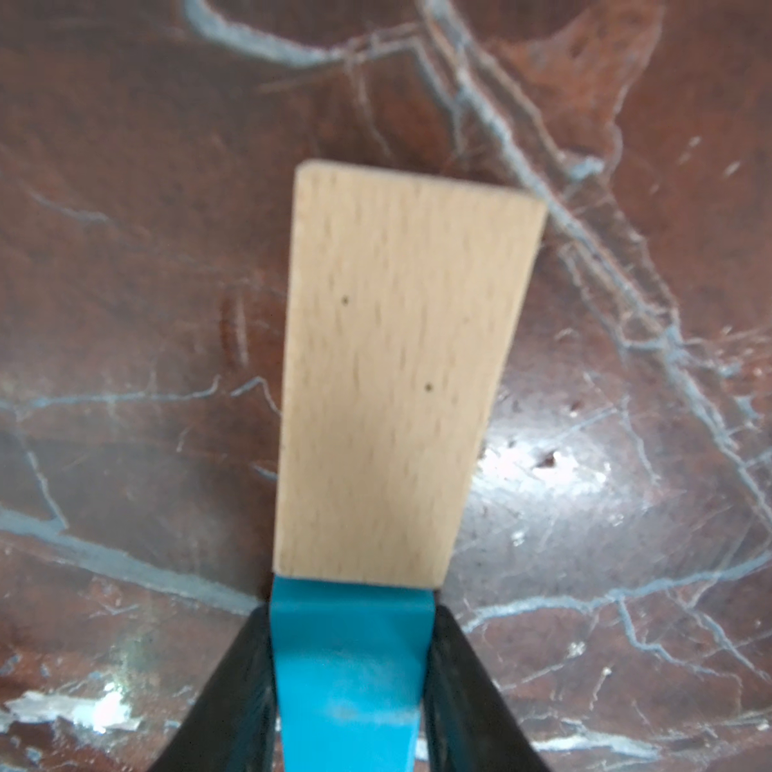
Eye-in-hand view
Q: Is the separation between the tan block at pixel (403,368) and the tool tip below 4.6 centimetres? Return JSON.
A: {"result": false}
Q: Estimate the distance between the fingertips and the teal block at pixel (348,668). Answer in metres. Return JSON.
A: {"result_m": 0.012}
